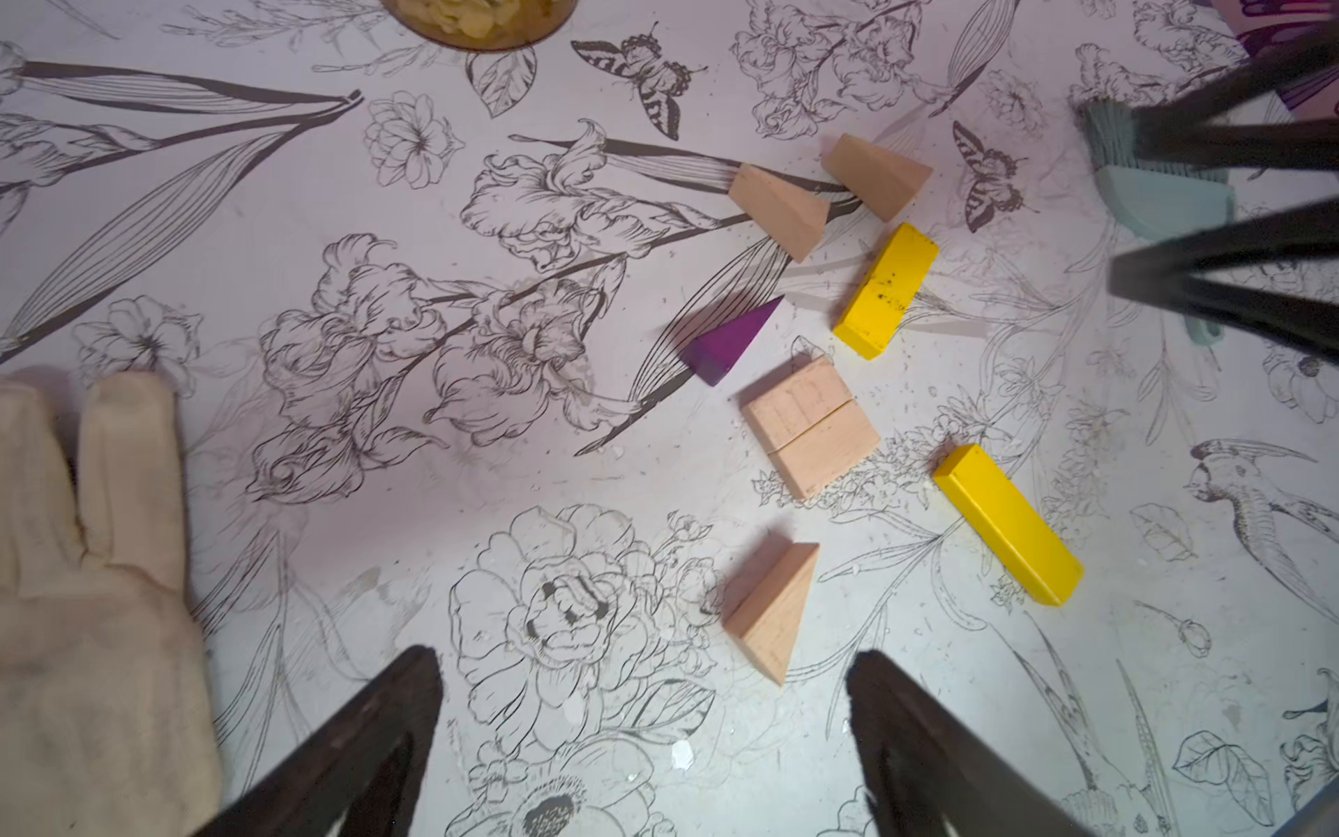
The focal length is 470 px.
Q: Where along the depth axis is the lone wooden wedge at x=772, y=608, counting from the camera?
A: 224 millimetres.
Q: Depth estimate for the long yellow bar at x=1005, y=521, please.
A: 271 millimetres.
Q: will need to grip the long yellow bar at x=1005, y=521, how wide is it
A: 33 millimetres.
